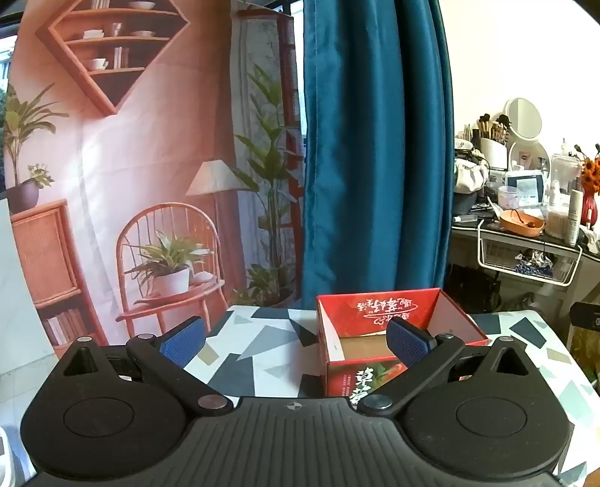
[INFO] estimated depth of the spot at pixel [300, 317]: 78 cm
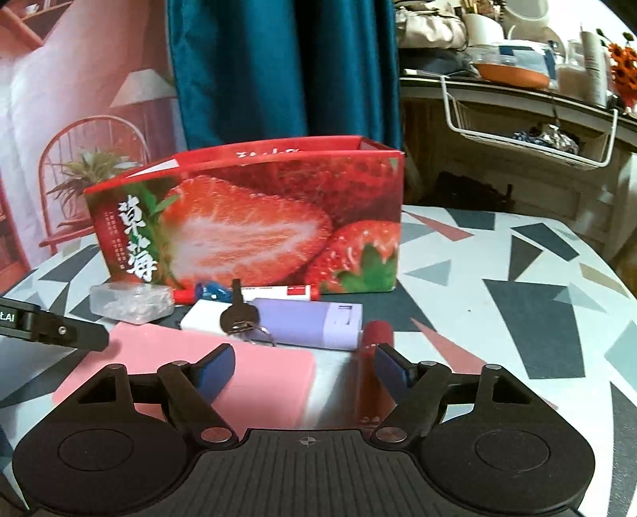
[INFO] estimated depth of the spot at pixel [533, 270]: 28 cm
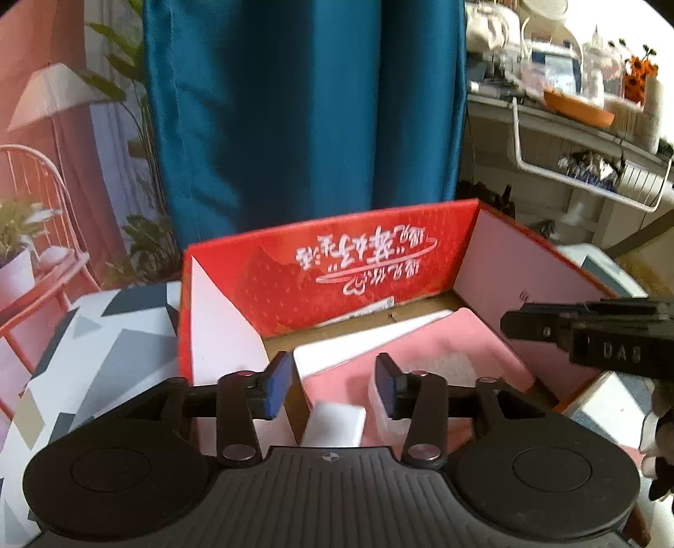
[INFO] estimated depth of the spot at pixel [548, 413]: 6 cm
